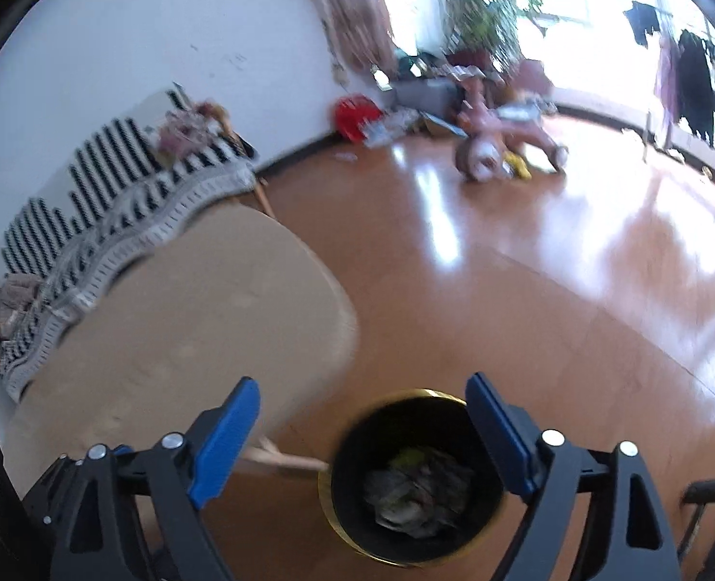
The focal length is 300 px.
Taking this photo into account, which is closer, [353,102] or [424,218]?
[424,218]

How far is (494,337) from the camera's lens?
0.697m

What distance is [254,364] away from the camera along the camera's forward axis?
10.25 inches

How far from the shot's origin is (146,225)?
88.4 cm

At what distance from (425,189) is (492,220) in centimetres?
38.7

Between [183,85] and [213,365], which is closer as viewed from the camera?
[213,365]

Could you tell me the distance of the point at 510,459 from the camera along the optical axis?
0.217ft

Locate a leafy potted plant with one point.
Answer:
(487,20)

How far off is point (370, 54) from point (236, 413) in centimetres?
236.9

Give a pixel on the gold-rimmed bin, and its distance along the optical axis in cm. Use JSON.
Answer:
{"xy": [362, 545], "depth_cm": 27.0}

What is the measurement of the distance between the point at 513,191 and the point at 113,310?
57.10 inches

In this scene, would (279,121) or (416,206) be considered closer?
(416,206)

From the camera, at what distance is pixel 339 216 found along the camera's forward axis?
1288 mm

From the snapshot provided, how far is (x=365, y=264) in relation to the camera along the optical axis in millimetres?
1018

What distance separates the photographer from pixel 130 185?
3.685 feet

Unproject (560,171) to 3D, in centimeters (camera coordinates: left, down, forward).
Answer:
(-106.5, -64.3, 119.2)

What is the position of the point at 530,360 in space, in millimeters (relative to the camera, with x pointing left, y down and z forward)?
(-425, 169, 621)

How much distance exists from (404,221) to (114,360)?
105.6 centimetres

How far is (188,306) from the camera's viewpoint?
0.353 metres
